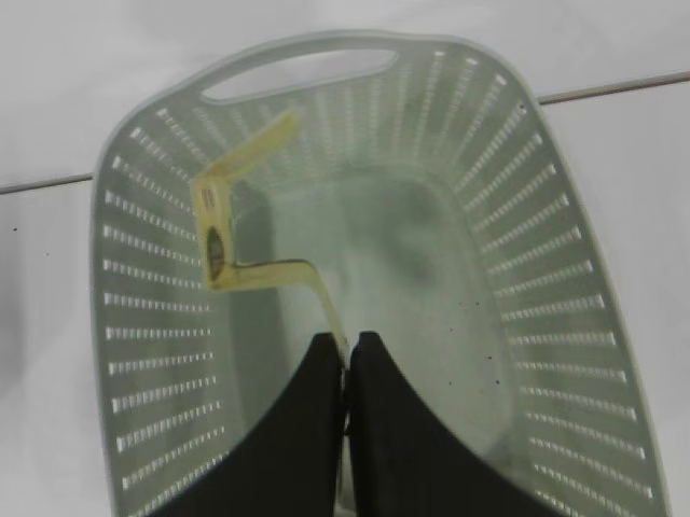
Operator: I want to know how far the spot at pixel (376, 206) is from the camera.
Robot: about 0.258 m
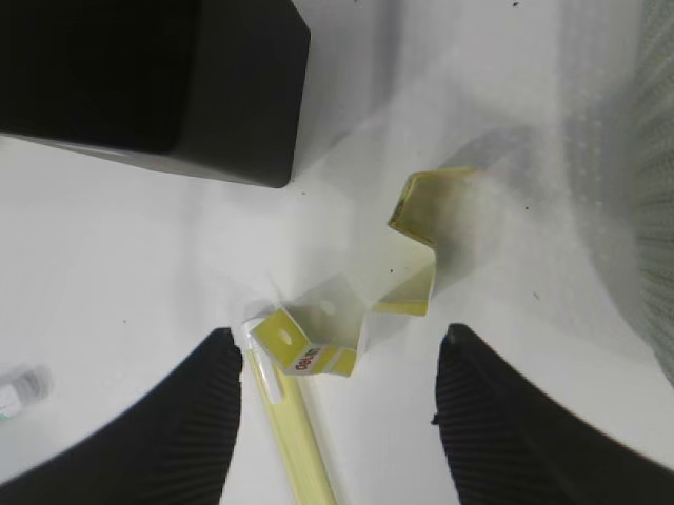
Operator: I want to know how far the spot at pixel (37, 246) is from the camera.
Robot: about 0.257 m
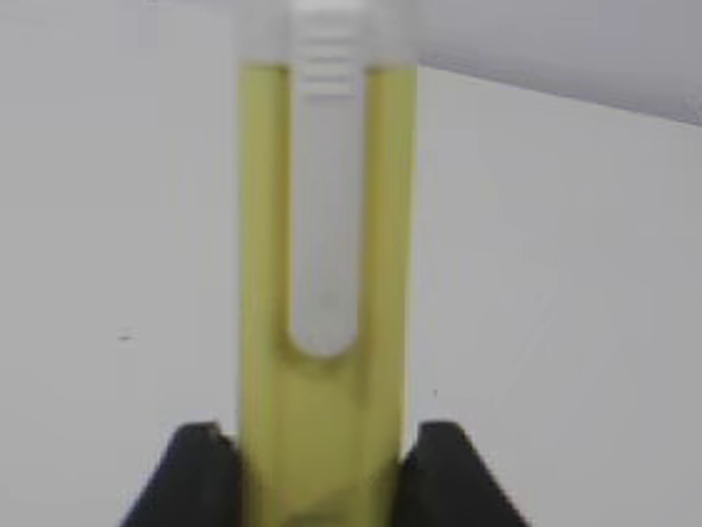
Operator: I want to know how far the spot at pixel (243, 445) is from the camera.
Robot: about 0.111 m
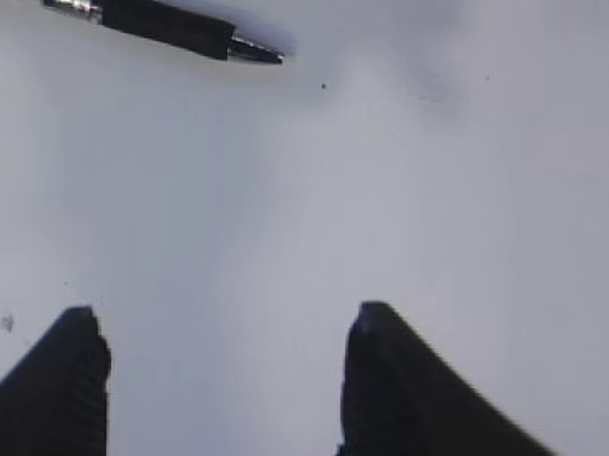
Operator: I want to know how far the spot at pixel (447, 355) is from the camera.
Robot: about 0.261 m
